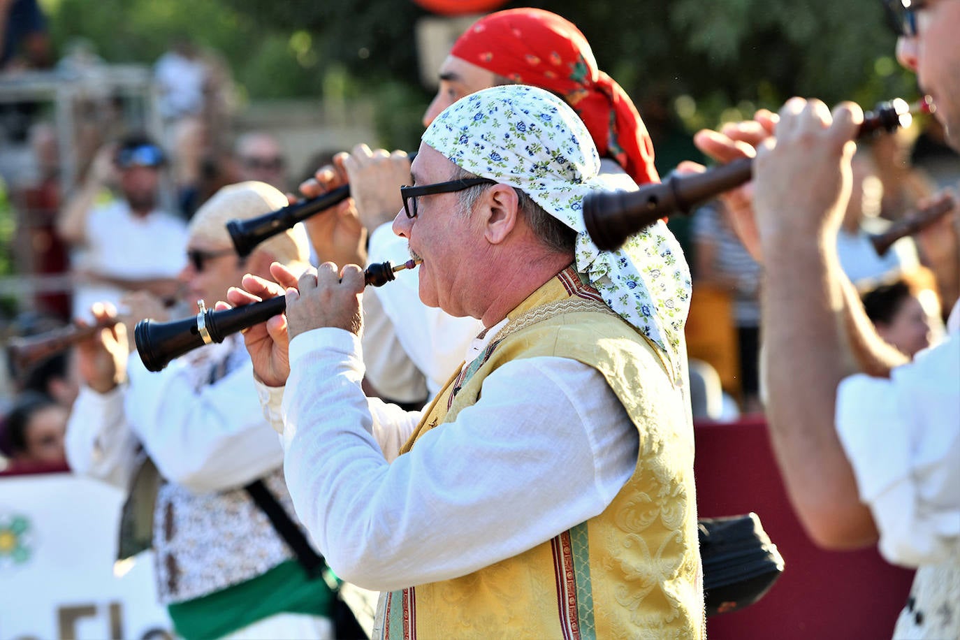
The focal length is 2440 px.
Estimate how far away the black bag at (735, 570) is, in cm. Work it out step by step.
Edge pixels: (736, 515), (736, 610)
True size ≈ 22.5 cm
Size in the image = 610 - 515 = 95 px
Distance = focal length × true size / size in the image = 2440 × 22.5 / 95 = 577.9 cm
